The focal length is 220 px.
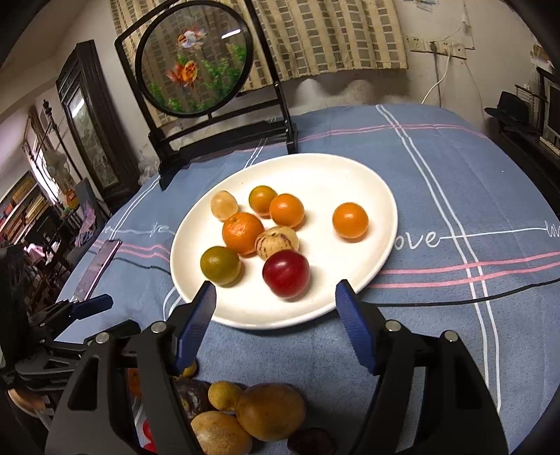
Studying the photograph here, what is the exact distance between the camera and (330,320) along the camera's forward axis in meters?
0.155

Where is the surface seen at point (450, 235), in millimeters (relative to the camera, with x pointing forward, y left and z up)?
(163, -172, -7)

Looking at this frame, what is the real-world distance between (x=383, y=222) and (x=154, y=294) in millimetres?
272

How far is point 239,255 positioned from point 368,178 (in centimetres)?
17.0

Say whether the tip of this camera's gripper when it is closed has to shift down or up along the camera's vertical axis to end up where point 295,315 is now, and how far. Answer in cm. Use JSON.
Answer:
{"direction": "down", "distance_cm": 2.6}

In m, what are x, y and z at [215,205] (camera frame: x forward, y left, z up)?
(0.271, 0.080, 0.030)

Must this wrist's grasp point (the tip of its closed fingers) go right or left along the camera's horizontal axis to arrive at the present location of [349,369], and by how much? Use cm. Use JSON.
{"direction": "right", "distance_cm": 5.0}

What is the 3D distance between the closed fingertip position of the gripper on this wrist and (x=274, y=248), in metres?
0.062

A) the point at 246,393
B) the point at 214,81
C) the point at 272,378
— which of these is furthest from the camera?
the point at 214,81

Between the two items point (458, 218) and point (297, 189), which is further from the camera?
point (297, 189)

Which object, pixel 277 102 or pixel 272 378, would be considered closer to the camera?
pixel 272 378

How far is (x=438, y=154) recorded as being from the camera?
250mm

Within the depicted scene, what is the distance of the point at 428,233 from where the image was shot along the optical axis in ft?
0.581

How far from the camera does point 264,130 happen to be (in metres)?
0.437

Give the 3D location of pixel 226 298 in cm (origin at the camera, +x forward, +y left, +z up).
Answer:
(19.7, 4.8, -6.7)

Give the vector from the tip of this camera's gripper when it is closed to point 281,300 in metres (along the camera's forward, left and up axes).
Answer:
(0.052, -0.003, -0.026)

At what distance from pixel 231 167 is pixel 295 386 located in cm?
40.2

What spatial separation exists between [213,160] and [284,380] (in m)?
0.488

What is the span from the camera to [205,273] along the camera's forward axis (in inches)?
7.64

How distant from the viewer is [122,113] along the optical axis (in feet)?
3.580

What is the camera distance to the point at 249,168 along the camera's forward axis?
31.8 centimetres

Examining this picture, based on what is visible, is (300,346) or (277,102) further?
(277,102)

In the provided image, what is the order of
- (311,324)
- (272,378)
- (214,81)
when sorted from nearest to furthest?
(272,378)
(311,324)
(214,81)

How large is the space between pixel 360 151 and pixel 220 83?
1.049ft

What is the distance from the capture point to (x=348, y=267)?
0.183 meters

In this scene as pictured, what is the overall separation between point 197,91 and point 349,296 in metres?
0.493

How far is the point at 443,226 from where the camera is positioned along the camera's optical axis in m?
0.174
